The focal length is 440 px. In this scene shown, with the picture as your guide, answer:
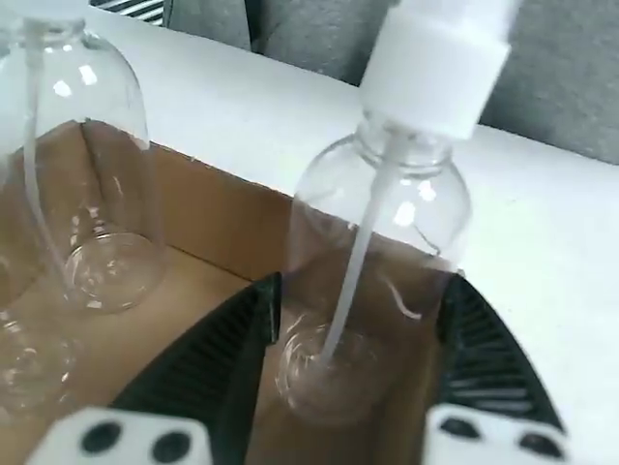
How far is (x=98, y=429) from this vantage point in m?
0.074

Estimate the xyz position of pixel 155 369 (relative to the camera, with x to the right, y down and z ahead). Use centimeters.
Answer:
(-3.1, 3.0, 9.1)

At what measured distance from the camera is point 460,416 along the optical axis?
0.254 ft

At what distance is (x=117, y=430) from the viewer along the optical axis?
7.4cm

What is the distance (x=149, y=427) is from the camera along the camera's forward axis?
0.075m

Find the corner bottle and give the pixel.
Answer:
(415,213)

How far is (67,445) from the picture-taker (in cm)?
7.0

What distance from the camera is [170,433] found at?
0.244 feet

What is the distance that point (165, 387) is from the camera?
3.45 inches

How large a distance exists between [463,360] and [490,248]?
14.1 cm

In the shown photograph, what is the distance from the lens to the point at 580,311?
0.197m

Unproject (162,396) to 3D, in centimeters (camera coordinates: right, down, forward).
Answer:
(-2.7, 3.3, 8.5)
